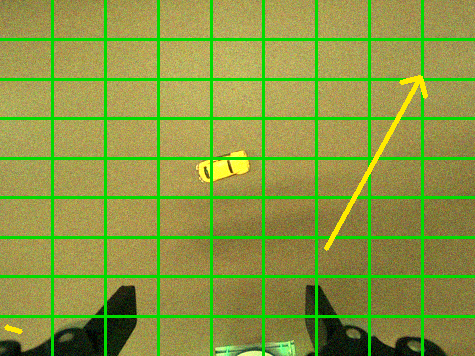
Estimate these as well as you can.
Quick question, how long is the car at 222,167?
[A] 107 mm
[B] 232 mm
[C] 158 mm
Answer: [A]
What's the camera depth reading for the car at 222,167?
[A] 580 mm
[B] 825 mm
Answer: [A]
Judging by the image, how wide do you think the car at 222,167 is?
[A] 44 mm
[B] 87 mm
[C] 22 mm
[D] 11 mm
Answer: [A]
